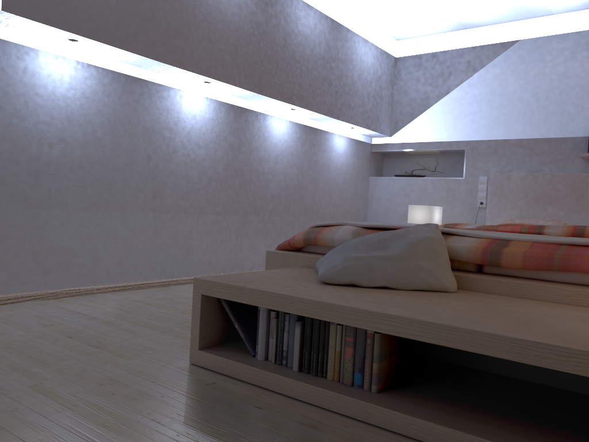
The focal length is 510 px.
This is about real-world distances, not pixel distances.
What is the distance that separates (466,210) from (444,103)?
42.8 inches

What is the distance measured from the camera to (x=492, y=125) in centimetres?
475

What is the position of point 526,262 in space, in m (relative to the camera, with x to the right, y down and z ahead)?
(0.82, 0.15, 1.81)

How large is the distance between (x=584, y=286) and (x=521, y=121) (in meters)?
3.26

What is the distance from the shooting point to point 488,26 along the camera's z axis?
4.79 metres

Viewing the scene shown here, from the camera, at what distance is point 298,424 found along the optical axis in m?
1.34

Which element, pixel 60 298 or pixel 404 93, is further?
pixel 404 93

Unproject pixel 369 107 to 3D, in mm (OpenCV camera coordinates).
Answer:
(732, -1107, 4971)

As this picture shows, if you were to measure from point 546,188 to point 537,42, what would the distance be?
4.32ft

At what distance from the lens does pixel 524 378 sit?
165 centimetres

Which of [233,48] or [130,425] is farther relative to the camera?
[233,48]

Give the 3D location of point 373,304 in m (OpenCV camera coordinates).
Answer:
(0.22, 0.24, 1.46)

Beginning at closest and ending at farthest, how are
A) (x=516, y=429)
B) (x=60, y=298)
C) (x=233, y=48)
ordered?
(x=516, y=429) → (x=60, y=298) → (x=233, y=48)

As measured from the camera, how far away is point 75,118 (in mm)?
2820

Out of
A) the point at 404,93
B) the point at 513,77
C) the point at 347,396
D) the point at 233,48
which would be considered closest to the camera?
the point at 347,396

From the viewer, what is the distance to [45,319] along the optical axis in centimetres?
230

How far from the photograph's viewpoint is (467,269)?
199 centimetres

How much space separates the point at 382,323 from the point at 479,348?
253mm

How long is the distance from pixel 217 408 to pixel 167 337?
2.54 feet

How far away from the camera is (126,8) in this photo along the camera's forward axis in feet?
9.11

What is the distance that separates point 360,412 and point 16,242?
2.06 m

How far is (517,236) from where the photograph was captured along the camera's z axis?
2.05 m

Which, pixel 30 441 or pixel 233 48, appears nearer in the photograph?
pixel 30 441
